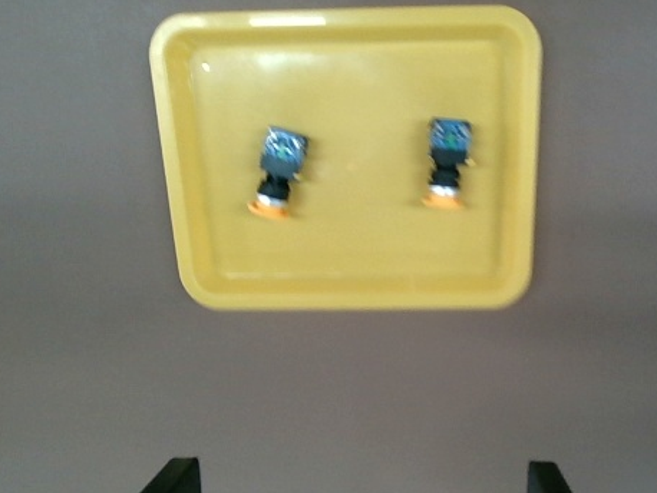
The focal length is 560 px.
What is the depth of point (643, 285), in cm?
54.7
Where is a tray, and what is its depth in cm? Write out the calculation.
Pixel: (356, 79)
Endpoints: (163, 159), (535, 156)
Span in the image = √((535 − 163)² + (159 − 156)²) = 372 px
Real span ≈ 33.7 cm
Depth = focal length × real span ÷ span in the image = 560 × 33.7 ÷ 372 = 50.7 cm
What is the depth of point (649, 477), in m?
0.608
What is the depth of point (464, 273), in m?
0.551
